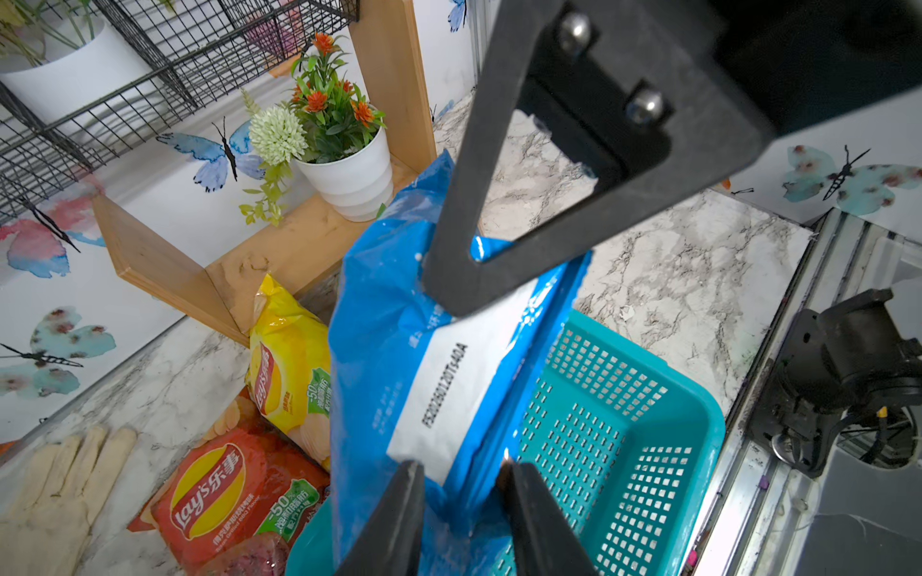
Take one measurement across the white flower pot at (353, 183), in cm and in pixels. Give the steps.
Real span ≈ 10.2 cm
Edges: (320, 194), (391, 168)
Apparent span = √((391 - 320)² + (194 - 168)²) = 76 px
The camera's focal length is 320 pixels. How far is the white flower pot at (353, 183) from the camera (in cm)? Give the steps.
Distance from the camera = focal length × real span / apparent span = 320 × 10.2 / 76 = 42.9 cm
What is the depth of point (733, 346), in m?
0.436
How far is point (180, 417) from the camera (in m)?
0.456
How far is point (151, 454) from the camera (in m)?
0.434
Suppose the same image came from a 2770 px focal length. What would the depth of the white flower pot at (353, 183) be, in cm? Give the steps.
Distance from the camera = focal length × real span / apparent span = 2770 × 10.2 / 76 = 371.8 cm
